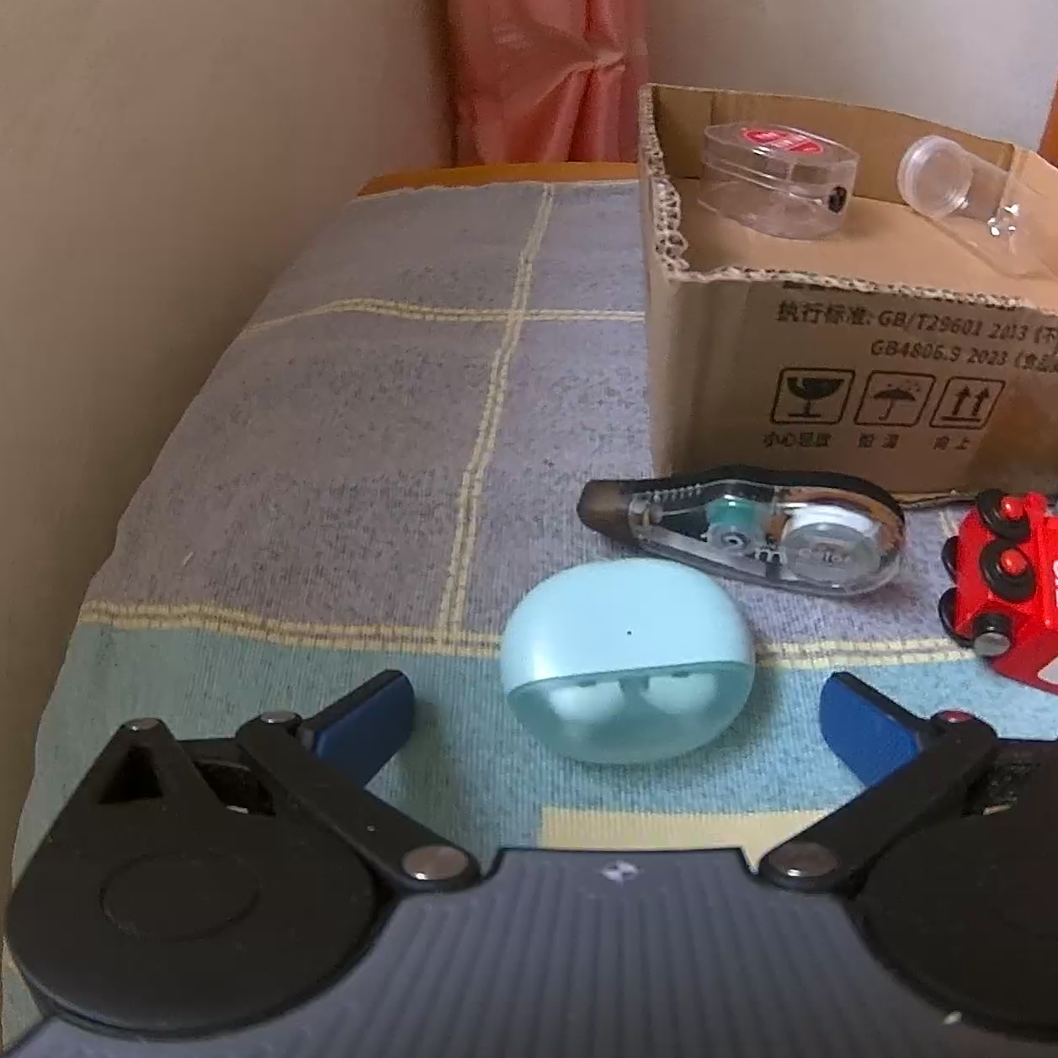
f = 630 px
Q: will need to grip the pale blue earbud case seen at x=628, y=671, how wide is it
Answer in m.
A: Approx. 0.06 m.
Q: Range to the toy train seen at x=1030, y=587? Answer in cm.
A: Approx. 14 cm.
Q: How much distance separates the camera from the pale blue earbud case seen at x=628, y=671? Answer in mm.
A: Approx. 127 mm.
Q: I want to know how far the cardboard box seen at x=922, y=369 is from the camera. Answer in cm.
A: Approx. 14 cm.
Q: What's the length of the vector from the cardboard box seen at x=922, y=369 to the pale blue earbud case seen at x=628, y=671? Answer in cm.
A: Approx. 10 cm.
